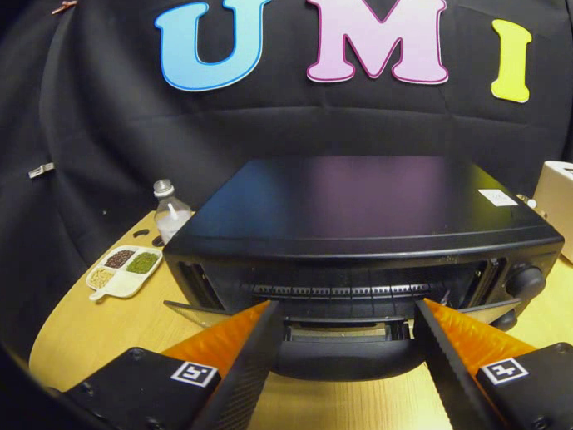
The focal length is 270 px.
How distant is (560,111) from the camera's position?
0.47 meters

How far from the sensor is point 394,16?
0.46m

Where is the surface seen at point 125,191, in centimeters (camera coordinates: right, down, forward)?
(-55.6, -7.7, 81.2)

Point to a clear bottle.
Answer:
[170, 211]

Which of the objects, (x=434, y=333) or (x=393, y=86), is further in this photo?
(x=393, y=86)

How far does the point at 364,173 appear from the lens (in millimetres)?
286

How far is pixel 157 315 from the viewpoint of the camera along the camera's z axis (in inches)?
14.15

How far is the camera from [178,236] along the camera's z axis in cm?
21.4

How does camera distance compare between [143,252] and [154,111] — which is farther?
[154,111]

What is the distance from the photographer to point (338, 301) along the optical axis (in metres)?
0.32

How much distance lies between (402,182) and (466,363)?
22.1 centimetres

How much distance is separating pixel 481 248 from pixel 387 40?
2.066ft

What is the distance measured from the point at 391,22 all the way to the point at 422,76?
183mm

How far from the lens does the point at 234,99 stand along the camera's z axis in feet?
2.08

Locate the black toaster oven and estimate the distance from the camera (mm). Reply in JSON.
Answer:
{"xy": [355, 209], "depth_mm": 221}

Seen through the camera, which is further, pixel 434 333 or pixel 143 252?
pixel 143 252

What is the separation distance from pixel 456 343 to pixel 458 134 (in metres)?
0.71

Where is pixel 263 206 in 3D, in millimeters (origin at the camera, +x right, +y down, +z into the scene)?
(-21, -8, 243)

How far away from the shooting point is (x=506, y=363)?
5.4cm
